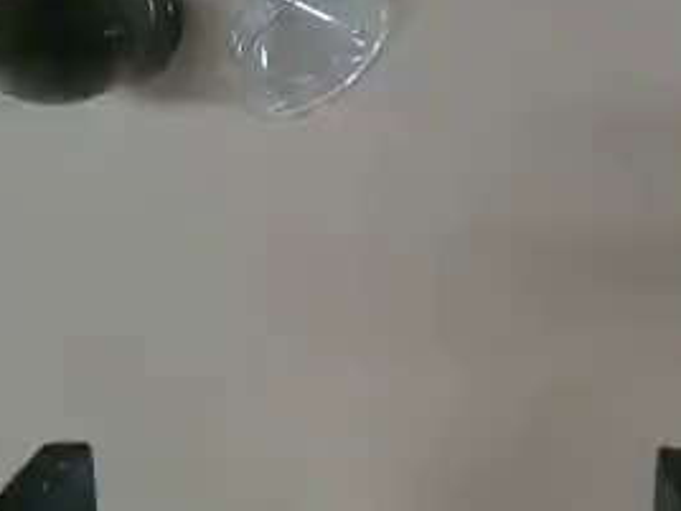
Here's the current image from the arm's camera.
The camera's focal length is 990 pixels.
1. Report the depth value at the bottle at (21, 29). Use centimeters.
48.0 cm
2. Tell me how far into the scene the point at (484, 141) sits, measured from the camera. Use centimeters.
66.5 cm
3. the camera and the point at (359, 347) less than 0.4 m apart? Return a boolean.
false
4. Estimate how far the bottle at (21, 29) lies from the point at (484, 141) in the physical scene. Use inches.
12.3 in
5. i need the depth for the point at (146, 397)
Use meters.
0.736 m
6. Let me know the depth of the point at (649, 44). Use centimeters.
63.8 cm
